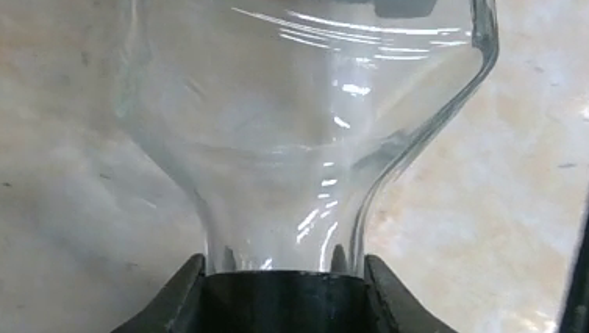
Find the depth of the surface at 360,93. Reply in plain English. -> The depth of the surface at 360,93 is 11.8 centimetres.
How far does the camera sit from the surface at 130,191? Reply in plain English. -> Seen from the camera, the surface at 130,191 lies at a depth of 16.0 centimetres.
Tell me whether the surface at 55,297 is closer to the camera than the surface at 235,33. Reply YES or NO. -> NO
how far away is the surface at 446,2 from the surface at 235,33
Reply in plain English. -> The surface at 235,33 and the surface at 446,2 sit about 3.7 centimetres from each other.
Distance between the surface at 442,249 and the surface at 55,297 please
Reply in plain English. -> Between the surface at 442,249 and the surface at 55,297, the distance is 10.3 centimetres.
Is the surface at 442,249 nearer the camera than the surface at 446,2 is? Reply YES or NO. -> NO
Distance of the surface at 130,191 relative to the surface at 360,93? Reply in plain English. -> The distance separating the surface at 360,93 and the surface at 130,191 is roughly 6.8 centimetres.
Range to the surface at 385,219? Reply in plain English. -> The surface at 385,219 appears at a camera distance of 18.4 centimetres.
